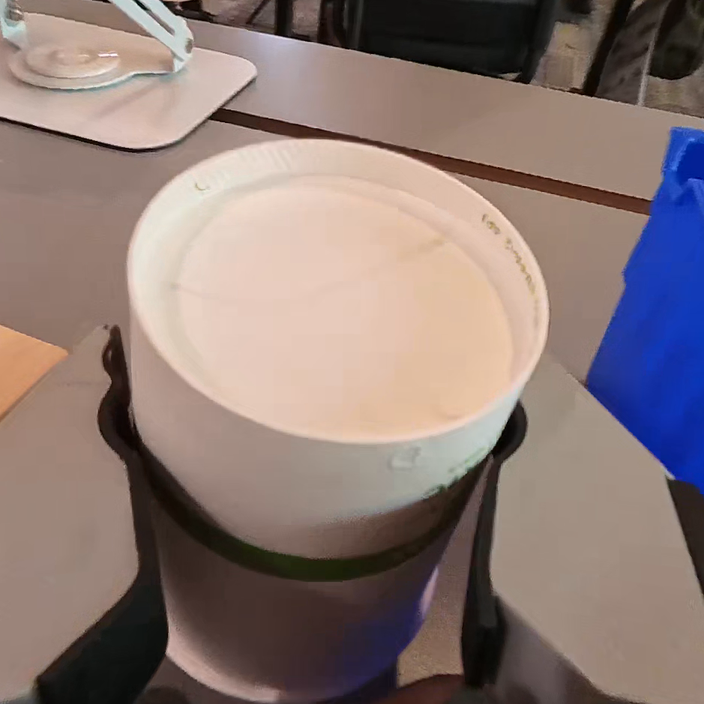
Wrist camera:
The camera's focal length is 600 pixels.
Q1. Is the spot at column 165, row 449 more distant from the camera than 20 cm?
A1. no

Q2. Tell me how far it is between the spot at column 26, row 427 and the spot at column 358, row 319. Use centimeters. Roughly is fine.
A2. around 6 cm

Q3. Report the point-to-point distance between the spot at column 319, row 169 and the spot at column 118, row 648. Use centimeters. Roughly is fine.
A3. around 8 cm

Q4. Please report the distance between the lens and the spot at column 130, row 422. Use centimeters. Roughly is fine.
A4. around 11 cm

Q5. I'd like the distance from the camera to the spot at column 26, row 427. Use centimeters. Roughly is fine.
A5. around 9 cm

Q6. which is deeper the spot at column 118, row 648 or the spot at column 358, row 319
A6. the spot at column 358, row 319

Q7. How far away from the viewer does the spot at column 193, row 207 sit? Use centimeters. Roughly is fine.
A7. around 10 cm

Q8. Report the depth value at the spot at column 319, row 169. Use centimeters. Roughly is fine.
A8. around 11 cm

